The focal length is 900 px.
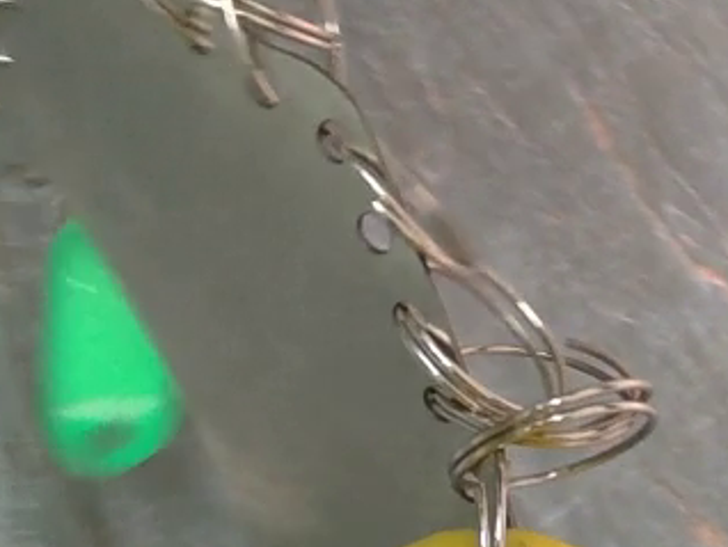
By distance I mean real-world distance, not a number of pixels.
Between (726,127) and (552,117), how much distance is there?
129 millimetres

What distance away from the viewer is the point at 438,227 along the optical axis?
29.0 cm

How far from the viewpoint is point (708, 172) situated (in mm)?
394

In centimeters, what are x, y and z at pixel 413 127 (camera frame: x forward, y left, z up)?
(30.3, -1.7, 5.0)

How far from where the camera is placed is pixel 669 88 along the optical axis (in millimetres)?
405

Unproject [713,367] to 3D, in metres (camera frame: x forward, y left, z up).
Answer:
(0.334, -0.136, -0.037)

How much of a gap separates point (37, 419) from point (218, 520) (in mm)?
46

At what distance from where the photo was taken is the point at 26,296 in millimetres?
214

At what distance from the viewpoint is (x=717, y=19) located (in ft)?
1.524

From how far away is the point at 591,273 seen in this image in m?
0.320

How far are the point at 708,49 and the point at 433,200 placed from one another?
242mm

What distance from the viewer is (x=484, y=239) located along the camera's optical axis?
0.980ft

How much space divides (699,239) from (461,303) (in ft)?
0.467

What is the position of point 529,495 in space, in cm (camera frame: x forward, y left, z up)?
(26.3, -5.0, -6.6)

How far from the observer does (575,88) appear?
0.364m

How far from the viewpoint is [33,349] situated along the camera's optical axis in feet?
0.690

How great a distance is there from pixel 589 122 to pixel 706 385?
0.380ft

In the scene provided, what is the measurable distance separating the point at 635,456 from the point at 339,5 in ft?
0.601
